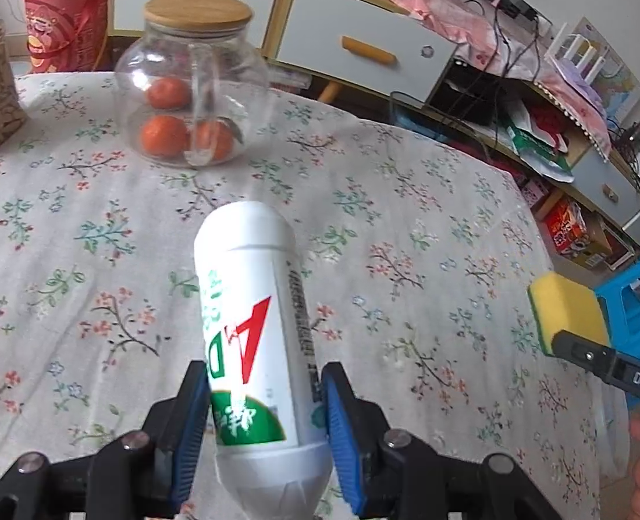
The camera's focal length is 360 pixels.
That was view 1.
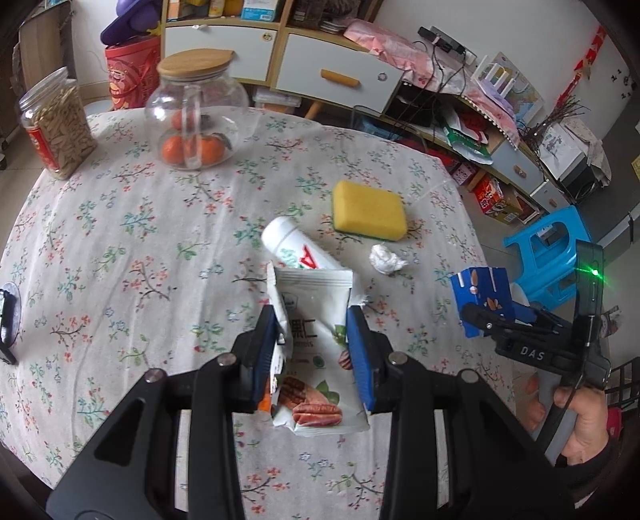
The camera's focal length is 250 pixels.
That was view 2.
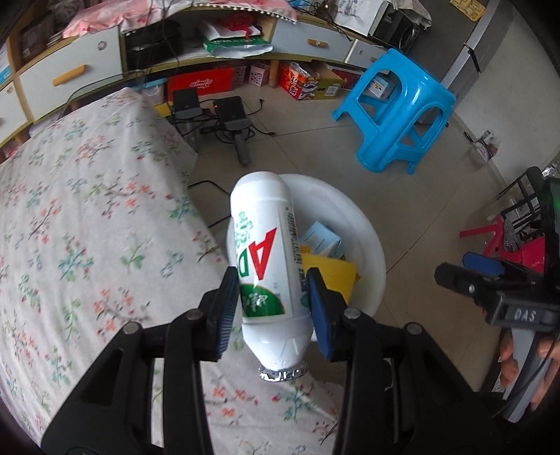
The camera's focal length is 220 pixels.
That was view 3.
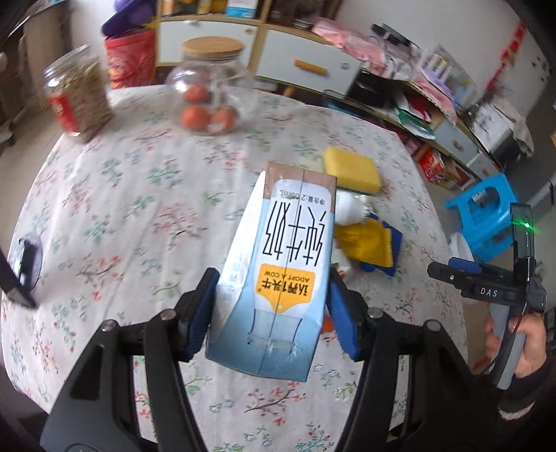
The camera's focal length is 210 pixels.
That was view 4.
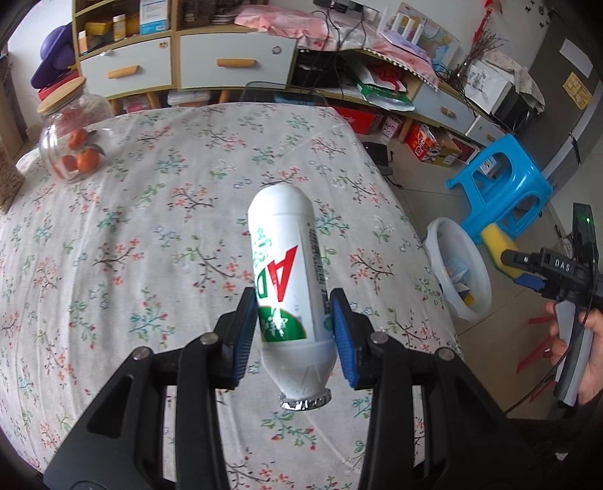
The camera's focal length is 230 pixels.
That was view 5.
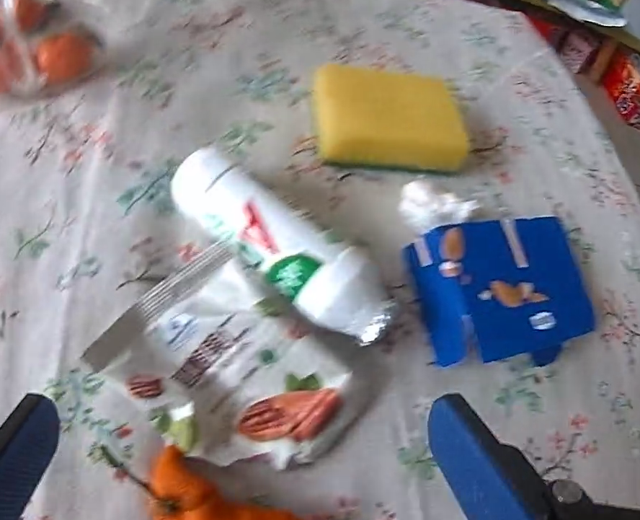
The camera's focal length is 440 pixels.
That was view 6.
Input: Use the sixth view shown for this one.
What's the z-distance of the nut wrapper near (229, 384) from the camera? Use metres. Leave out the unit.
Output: 0.178
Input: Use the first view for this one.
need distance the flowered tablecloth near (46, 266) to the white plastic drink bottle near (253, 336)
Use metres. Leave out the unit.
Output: 0.187
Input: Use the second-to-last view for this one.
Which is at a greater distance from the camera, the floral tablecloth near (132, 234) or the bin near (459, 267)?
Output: bin
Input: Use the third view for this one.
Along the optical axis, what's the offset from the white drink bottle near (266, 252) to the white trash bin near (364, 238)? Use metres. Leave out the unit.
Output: 0.159
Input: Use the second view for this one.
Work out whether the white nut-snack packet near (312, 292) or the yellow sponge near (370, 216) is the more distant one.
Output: yellow sponge
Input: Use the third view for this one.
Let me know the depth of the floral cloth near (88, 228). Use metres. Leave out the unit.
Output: 0.151
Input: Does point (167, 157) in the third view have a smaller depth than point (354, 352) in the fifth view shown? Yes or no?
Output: No
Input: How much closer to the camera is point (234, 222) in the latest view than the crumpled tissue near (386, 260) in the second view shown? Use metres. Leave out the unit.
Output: 0.076
